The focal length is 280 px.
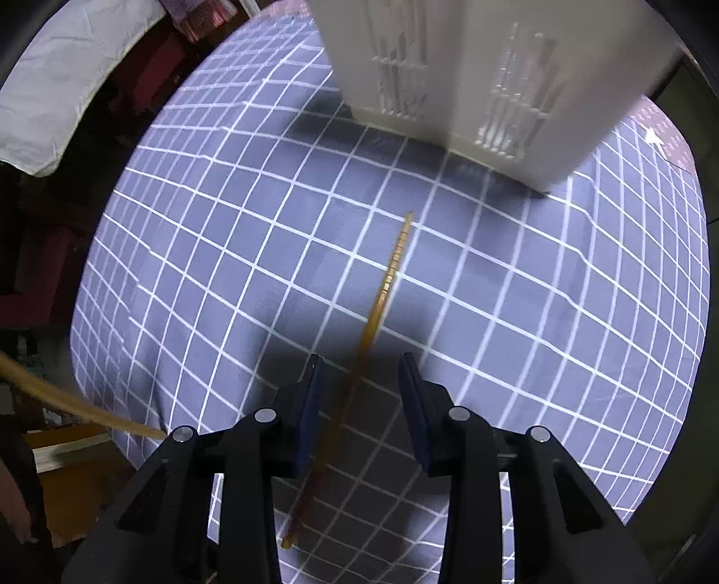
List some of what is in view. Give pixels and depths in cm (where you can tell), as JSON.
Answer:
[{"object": "held chopstick", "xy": [68, 400]}, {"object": "cloth", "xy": [539, 288], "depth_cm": 12.2}, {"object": "holder", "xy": [485, 77], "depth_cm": 7.3}]

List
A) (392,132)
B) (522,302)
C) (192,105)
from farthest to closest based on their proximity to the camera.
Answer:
(192,105)
(392,132)
(522,302)

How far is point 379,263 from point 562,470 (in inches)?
4.71

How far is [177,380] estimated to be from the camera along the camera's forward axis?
15.4 cm

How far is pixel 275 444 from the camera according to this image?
6.9 centimetres

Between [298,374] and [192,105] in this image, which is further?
[192,105]

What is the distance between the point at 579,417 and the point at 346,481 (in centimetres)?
14.0

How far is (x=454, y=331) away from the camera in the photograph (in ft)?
0.422

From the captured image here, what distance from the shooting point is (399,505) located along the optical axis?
122 mm

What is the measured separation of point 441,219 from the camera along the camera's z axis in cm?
13.5

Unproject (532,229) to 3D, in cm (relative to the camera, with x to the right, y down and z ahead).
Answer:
(9.5, -3.7, 12.5)

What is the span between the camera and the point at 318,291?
143mm

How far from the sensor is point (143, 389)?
160mm

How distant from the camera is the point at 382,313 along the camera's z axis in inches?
5.34

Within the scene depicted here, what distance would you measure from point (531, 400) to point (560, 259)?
7.8cm

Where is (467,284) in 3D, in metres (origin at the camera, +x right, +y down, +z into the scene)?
(0.054, -0.006, 0.130)

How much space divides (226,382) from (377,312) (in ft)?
0.323

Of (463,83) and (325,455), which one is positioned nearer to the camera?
(463,83)
